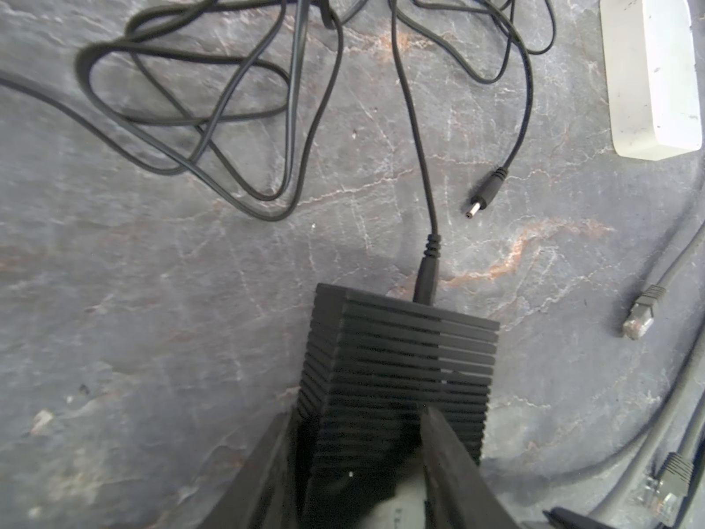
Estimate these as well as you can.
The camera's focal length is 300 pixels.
depth at point 488,81	150 millimeters
Euclidean point 193,41–point 156,467	127 millimeters
depth of point 363,223	122 millimeters
point 156,467 vs point 495,383 farther	point 495,383
